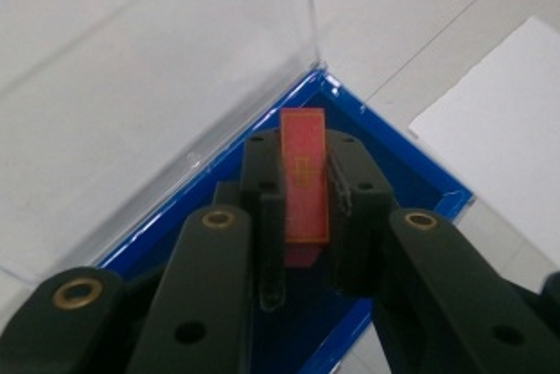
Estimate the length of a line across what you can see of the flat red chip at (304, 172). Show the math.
True span ≈ 4.4 cm
Endpoints: (302, 108), (307, 264)
Span in the image = √((307 - 302)² + (264 - 108)²) = 156 px
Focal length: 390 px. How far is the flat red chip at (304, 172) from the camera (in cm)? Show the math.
Distance = focal length · true span / span in the image = 390 · 4.4 / 156 = 11.0 cm
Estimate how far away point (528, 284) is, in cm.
15.8
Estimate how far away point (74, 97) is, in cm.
17.1
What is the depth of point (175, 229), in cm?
14.3
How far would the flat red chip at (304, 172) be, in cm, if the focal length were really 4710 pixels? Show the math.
Distance = focal length · true span / span in the image = 4710 · 4.4 / 156 = 132.8 cm
